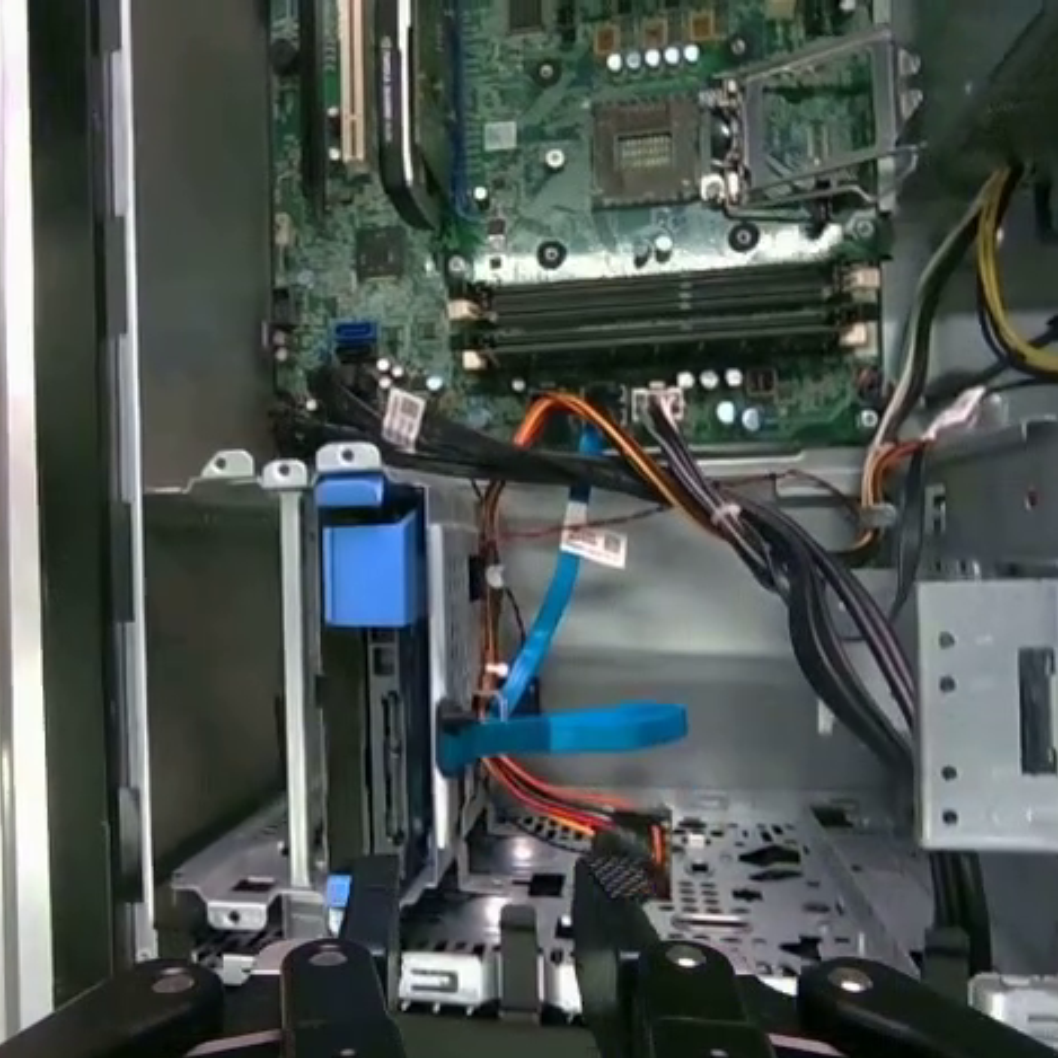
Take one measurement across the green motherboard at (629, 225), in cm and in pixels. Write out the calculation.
True size ≈ 24.6 cm
Edges: (274, 225), (885, 225)
Size in pixels = 885 - 274 = 611 px
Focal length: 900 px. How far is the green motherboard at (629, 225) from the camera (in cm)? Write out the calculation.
Depth = focal length * true size / size in pixels = 900 * 24.6 / 611 = 36.2 cm
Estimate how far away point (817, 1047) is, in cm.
10.6
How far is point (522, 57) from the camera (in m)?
0.367
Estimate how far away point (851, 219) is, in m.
0.340
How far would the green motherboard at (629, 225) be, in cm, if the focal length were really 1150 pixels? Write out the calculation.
Depth = focal length * true size / size in pixels = 1150 * 24.6 / 611 = 46.3 cm
